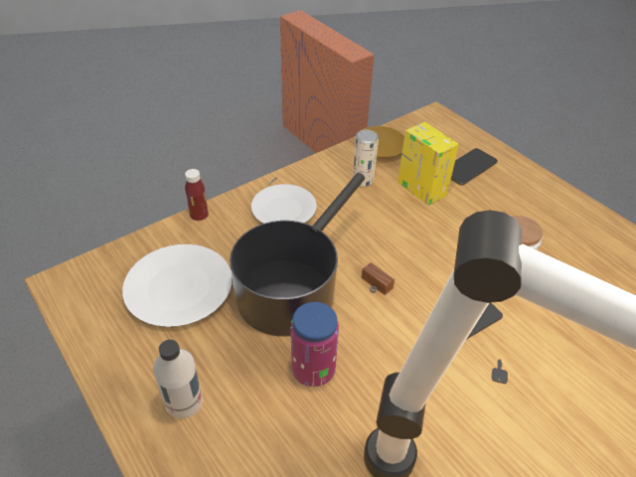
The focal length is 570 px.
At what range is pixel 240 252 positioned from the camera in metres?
1.113

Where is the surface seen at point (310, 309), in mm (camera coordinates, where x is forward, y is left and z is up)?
(933, 12, -116)

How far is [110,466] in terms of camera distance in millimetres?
1824

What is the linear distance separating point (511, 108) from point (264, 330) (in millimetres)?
2778

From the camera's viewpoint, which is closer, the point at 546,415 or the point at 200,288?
the point at 546,415

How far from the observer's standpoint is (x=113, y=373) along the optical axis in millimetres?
1010

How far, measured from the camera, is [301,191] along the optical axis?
1349mm

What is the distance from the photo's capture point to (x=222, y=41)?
3.892 meters

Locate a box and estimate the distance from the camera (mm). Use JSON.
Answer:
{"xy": [426, 162], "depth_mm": 1281}

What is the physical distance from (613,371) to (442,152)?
54.3cm

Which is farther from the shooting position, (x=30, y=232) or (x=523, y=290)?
(x=30, y=232)

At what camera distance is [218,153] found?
300.0 cm

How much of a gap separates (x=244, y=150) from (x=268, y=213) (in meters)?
1.786

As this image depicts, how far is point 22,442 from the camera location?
1.873 meters

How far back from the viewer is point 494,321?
110.0 cm

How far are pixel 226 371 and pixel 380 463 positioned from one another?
0.316 metres

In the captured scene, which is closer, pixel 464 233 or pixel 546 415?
pixel 464 233

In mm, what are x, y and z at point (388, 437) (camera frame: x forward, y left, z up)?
(822, -101, -287)
